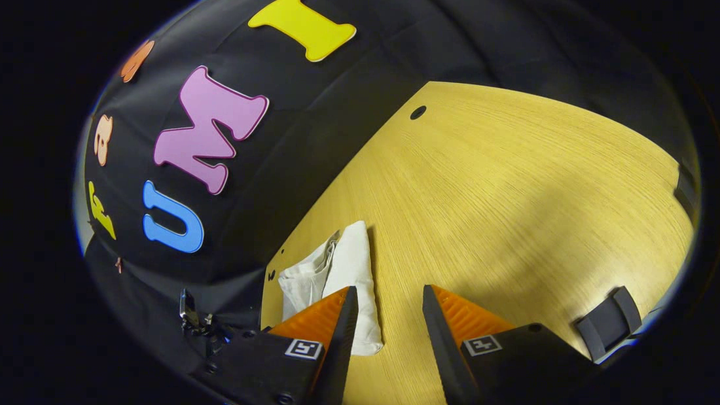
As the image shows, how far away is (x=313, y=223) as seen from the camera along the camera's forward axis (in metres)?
0.63

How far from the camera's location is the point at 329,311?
10.7 cm

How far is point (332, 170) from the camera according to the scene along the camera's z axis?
0.66 m

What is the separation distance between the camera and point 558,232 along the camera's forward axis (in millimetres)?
132

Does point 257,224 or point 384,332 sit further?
point 257,224

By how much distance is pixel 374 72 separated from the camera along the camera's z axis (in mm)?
492

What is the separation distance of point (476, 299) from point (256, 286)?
0.93 m

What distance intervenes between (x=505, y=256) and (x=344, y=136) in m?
0.56

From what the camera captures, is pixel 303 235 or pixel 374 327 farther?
pixel 303 235

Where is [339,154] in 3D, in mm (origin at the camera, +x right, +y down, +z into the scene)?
(-66, -169, 630)

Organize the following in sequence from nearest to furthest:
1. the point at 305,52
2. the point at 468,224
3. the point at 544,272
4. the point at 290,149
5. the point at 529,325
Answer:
the point at 529,325
the point at 544,272
the point at 468,224
the point at 305,52
the point at 290,149

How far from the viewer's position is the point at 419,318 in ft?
0.68

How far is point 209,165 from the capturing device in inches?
19.50

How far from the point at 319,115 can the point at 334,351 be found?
0.60m

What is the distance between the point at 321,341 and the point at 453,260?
19.5 cm

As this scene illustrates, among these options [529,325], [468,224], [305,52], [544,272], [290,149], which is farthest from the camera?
[290,149]

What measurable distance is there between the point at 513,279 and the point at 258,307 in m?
1.09

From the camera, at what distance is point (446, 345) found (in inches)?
2.69

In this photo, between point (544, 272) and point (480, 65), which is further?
point (480, 65)

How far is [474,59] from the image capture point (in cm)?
41.8

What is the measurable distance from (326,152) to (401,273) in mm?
475

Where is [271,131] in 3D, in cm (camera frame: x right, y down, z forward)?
(-25.5, -22.4, 52.3)

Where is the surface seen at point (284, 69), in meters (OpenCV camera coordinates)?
(-0.214, -0.396, 0.425)
